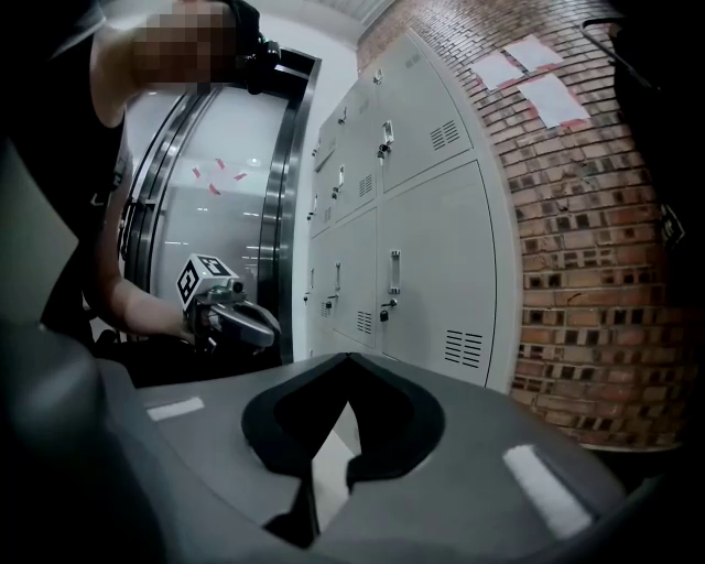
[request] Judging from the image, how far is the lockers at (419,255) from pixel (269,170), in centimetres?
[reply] 130 cm
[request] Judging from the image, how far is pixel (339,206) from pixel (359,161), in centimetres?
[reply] 21 cm
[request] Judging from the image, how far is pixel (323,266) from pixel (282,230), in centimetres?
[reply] 42 cm
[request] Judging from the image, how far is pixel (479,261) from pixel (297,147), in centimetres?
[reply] 142 cm
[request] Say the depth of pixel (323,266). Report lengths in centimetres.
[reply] 79 cm
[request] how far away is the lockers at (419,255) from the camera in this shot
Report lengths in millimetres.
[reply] 360 mm
